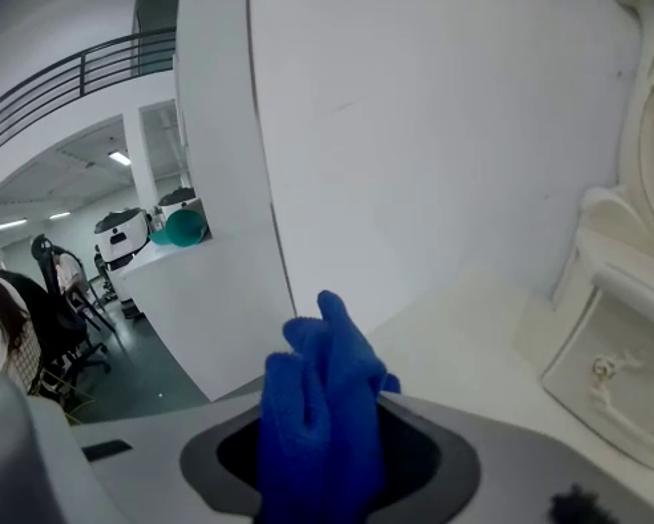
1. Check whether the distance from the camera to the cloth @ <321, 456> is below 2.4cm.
nope
